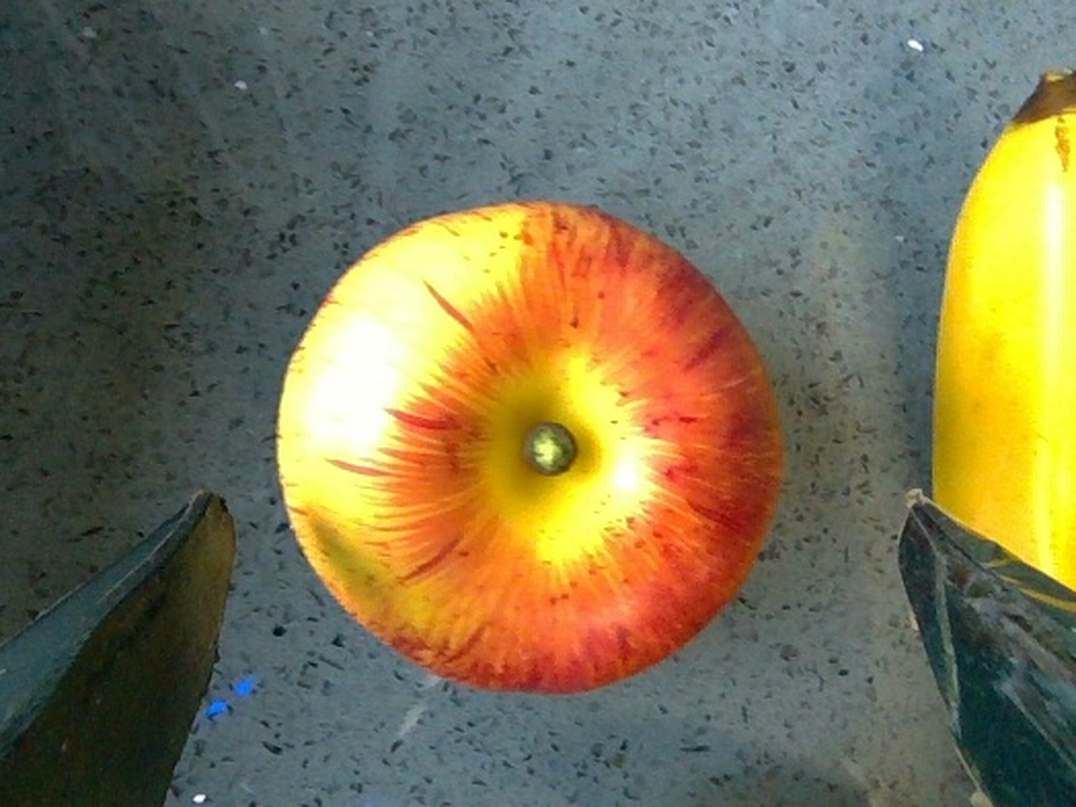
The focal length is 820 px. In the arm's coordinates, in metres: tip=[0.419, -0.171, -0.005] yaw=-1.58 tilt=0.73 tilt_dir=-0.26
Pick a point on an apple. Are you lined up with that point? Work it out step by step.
Apple: at (528, 444)
Where the gripper would land if lowered vertically: (552, 522)
Error right in the picture ≈ -0.003 m
Error up in the picture ≈ 0.010 m
Picture right, in the arm's axes = (cos(yaw), sin(yaw)) = (cos(-1.58), sin(-1.58)) = (-0.009, -1.000)
Picture up, in the arm's axes = (-sin(yaw), cos(yaw)) = (1.000, -0.009)
Move = error right · picture right + error up · picture up = -0.003 · (-0.009, -1.000) + 0.010 · (1.000, -0.009) = (0.010, 0.003) m
New position = tip + move = (0.419, -0.171) + (0.010, 0.003) = (0.429, -0.168) m
Distance to move = √(0.010² + 0.003²) = 0.010 m
Lined up (within 0.02 m)? 0.010 < 0.02, so yes
